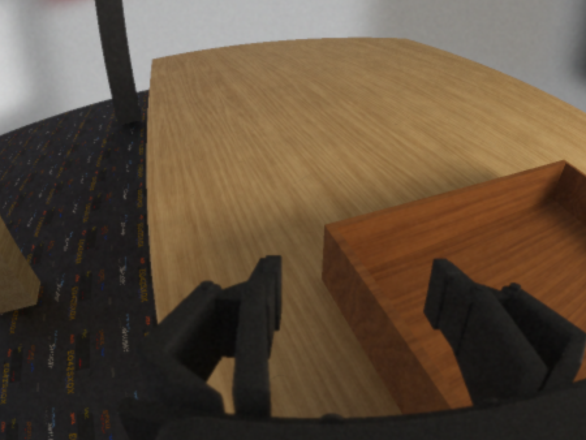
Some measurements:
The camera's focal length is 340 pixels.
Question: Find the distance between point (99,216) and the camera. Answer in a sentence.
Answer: Point (99,216) appears at a camera distance of 182 centimeters.

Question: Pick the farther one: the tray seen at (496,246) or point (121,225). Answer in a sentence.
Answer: Between the tray seen at (496,246) and point (121,225), the greater distance from the camera belongs to point (121,225).

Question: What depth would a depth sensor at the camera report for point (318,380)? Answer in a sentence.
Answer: Point (318,380) has a depth from the camera of 17 centimeters.

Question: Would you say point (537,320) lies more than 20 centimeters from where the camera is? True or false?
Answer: False.

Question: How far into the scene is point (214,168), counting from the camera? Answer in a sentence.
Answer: Relative to the camera, point (214,168) sits at a depth of 36 centimeters.

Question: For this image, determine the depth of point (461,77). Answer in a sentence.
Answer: Judging by eye, point (461,77) is 71 centimeters from the camera.

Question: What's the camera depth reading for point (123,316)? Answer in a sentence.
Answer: The distance from the camera to point (123,316) is 128 centimeters.

